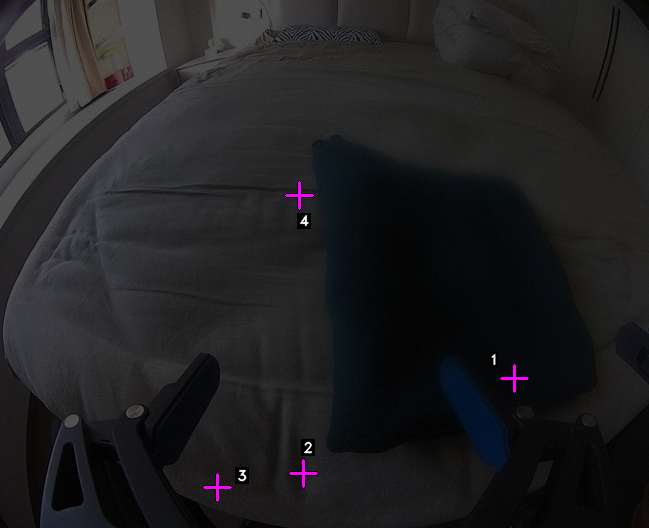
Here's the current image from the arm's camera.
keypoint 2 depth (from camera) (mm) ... 140
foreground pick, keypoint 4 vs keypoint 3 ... keypoint 3
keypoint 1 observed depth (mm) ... 148
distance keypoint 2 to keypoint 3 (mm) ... 65
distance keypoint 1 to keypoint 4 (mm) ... 275
